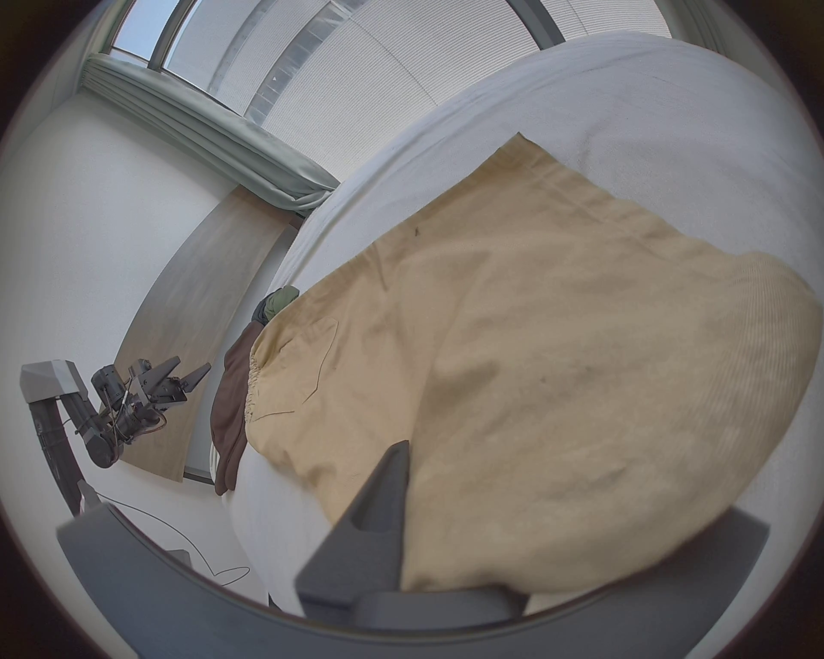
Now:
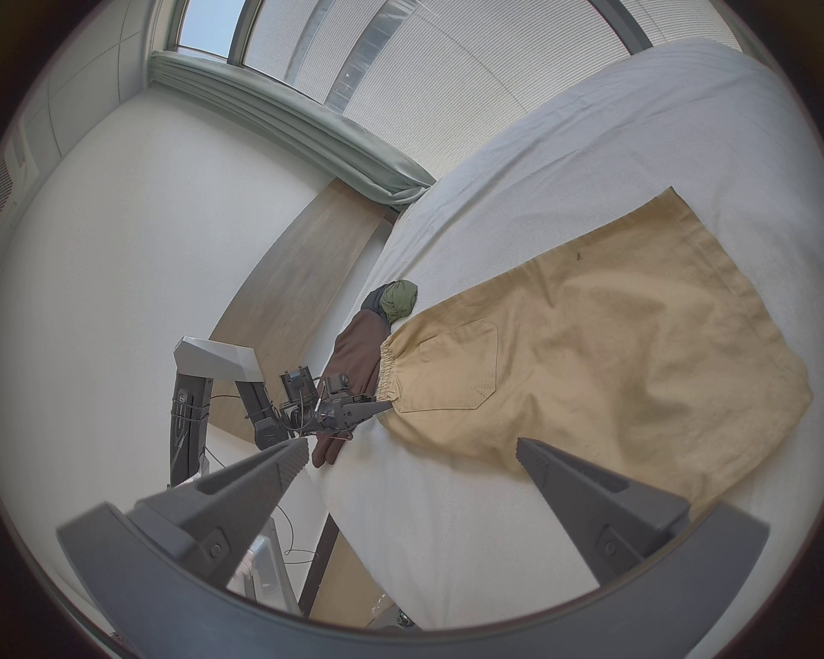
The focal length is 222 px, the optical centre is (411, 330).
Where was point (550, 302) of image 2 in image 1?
[385, 286]
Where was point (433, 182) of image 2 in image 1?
[337, 184]
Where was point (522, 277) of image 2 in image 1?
[363, 264]
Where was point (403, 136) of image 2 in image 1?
[308, 139]
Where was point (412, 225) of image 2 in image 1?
[311, 229]
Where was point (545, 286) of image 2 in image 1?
[381, 269]
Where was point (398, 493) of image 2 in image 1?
[270, 512]
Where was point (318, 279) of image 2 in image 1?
[218, 294]
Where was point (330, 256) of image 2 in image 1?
[230, 268]
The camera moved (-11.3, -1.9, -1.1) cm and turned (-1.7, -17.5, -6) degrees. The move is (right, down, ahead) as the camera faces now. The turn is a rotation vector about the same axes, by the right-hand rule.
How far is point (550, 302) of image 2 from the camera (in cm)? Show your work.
In image 1: (385, 286)
Lens distortion: too large to triangulate
Estimated depth ≈ 22.7 cm
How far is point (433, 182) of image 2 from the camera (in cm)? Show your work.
In image 1: (337, 184)
Lens distortion: too large to triangulate
Estimated depth ≈ 116.5 cm
